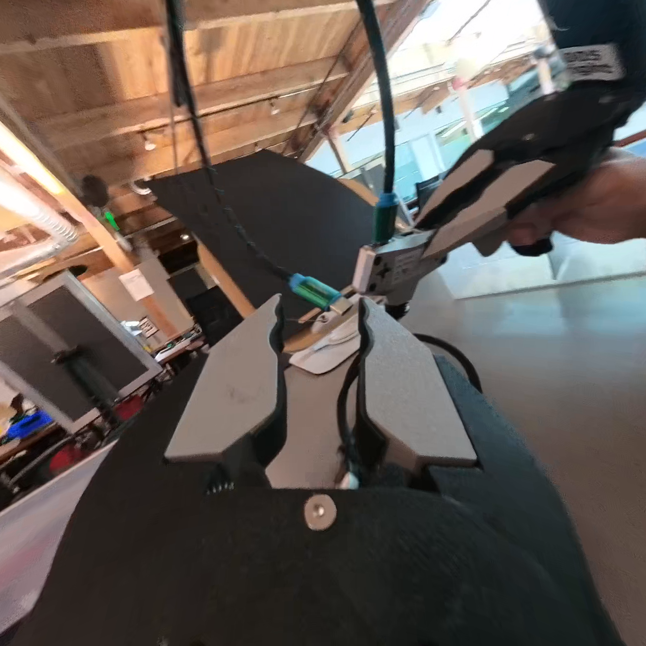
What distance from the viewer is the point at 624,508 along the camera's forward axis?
0.441ft

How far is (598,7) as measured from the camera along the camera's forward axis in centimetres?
14.7

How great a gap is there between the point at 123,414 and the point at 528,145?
418.0 cm

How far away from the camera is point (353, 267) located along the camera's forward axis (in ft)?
1.367

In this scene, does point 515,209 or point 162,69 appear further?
point 162,69

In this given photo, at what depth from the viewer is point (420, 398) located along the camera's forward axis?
0.077m

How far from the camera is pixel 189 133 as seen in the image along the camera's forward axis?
14.875ft

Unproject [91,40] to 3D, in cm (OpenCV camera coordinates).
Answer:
(-189.8, -230.8, 221.7)

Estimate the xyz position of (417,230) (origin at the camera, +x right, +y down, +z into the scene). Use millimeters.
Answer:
(78, -76, 224)

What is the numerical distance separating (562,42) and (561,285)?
253 mm

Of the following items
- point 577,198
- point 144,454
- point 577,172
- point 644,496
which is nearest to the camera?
point 144,454

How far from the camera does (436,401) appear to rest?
0.249 ft

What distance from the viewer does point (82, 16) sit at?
2142mm

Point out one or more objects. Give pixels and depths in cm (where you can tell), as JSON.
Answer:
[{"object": "braided cable", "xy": [313, 294]}, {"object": "switch box", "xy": [388, 266], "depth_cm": 21.1}, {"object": "plugged cable", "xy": [383, 217]}]

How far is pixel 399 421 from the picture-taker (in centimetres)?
7.1

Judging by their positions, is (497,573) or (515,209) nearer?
(497,573)

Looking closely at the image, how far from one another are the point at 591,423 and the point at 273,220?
1.451 feet

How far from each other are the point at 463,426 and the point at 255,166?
634 millimetres
